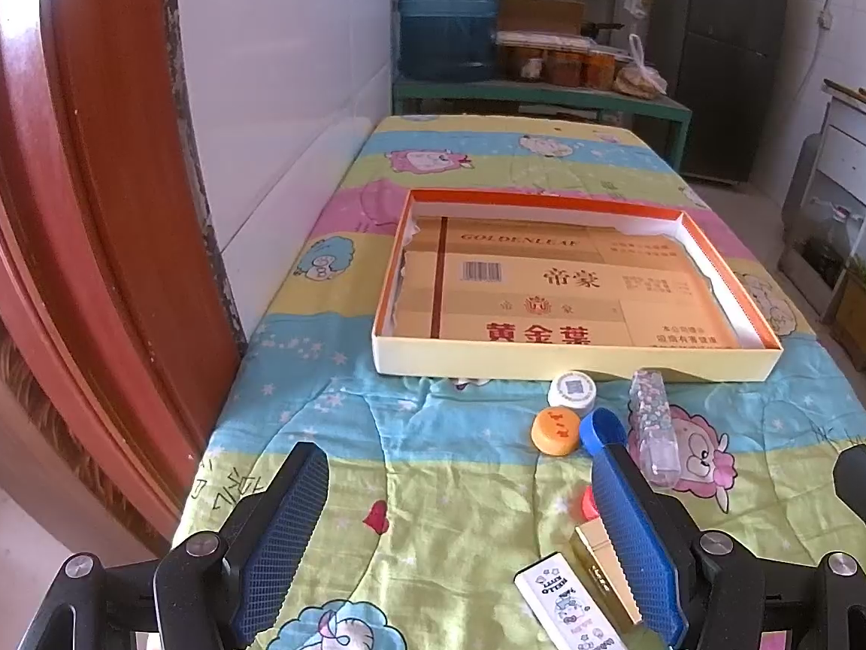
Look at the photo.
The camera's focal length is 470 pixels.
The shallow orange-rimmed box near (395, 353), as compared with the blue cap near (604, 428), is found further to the left in the image.
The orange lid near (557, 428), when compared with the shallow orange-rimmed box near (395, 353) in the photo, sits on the right.
